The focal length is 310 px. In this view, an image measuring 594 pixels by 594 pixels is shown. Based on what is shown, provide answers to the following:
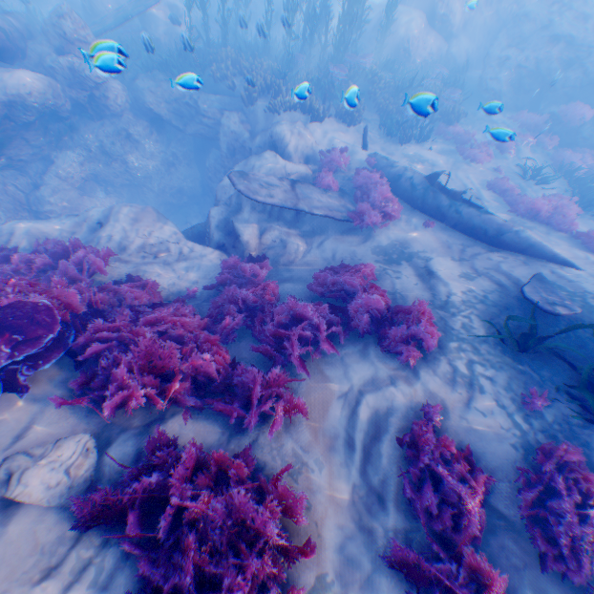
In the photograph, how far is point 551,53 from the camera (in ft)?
53.3

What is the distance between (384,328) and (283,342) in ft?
5.97

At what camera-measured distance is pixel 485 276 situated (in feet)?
23.2

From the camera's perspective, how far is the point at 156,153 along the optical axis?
47.4 ft

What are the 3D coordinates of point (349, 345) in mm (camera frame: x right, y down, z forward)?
(959, 883, 5624)

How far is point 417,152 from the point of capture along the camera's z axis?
13943 millimetres

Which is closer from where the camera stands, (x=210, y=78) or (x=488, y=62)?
(x=210, y=78)

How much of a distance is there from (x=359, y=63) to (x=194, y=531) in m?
19.6

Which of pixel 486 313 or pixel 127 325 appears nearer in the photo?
pixel 127 325

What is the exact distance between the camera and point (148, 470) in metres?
3.67

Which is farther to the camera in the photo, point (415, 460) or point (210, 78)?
point (210, 78)

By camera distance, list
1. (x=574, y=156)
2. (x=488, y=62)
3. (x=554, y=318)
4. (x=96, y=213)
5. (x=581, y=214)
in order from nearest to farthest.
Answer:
(x=554, y=318), (x=96, y=213), (x=581, y=214), (x=574, y=156), (x=488, y=62)

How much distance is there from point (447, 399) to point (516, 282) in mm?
3820

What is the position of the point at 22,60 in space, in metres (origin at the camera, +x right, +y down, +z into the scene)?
(-10.32, -8.90, 11.47)

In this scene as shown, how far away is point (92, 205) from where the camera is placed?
13316 millimetres

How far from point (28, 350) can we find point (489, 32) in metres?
28.1

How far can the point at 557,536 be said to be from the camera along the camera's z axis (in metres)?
3.38

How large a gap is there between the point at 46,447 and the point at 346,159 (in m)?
12.0

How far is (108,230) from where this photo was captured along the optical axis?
8.70 metres

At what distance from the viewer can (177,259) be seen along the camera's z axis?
850cm

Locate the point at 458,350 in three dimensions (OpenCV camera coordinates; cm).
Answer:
(284, 94, 535)

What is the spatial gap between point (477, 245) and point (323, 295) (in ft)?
16.4

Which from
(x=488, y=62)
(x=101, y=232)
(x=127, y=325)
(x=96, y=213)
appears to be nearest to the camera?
(x=127, y=325)
